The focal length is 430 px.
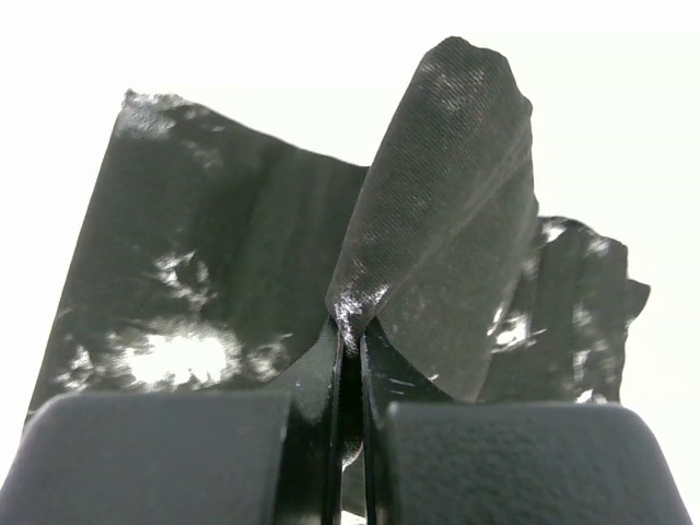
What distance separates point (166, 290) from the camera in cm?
23.2

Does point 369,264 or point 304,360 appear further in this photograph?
point 369,264

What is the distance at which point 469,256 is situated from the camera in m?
0.18

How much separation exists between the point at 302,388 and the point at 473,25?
307 millimetres

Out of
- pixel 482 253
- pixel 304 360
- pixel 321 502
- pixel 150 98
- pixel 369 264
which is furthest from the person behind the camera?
pixel 150 98

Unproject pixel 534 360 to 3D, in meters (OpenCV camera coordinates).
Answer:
(0.123, 0.067, 0.295)

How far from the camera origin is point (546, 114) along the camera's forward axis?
1.027ft

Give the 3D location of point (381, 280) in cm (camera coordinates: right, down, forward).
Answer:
(0.7, 0.5, 12.1)

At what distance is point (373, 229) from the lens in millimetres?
121

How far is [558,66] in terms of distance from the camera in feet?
1.04

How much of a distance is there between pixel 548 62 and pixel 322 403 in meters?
0.33

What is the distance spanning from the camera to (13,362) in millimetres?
259

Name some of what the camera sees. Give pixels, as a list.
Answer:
- trousers (438, 252)

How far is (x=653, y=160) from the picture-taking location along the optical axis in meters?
0.33

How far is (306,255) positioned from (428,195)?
0.14m

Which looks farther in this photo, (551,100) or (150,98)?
(551,100)

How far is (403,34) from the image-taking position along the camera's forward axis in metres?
0.29

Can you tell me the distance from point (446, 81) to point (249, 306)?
168 millimetres
